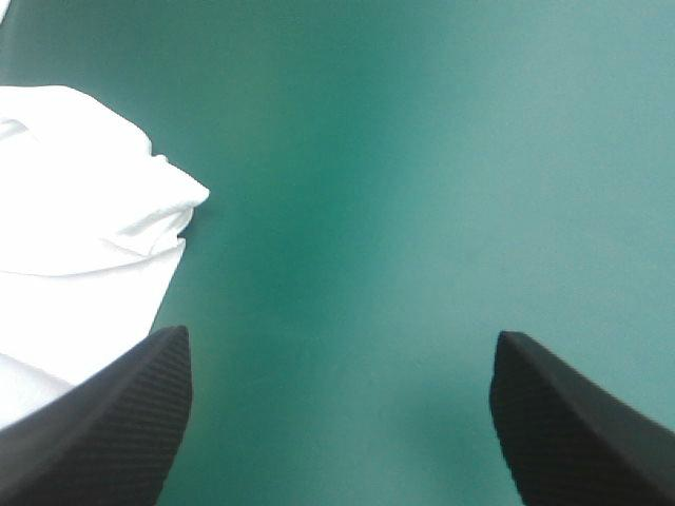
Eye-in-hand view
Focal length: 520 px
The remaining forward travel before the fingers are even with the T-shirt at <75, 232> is 275 mm.
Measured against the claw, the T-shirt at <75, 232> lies left.
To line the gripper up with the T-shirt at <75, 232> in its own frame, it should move 204 mm left and 73 mm down.
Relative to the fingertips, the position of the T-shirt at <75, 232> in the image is higher.
